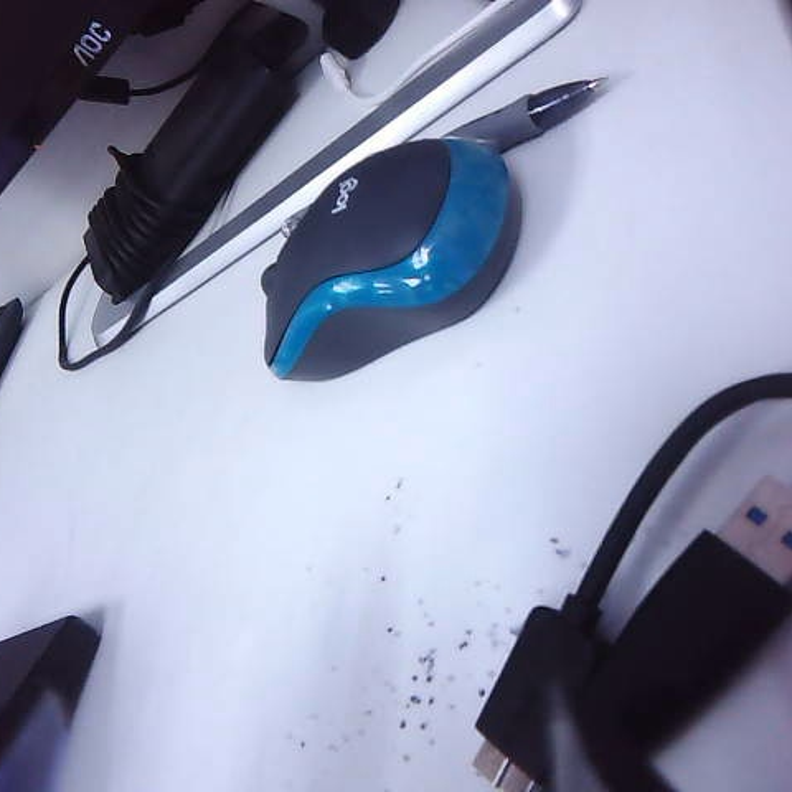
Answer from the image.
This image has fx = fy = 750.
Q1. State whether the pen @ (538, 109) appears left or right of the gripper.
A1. right

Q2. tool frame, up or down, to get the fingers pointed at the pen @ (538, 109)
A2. up

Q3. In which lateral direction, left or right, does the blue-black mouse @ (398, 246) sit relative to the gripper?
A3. right

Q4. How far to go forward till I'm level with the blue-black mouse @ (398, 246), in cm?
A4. 12 cm

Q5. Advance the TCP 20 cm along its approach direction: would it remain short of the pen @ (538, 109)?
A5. nope

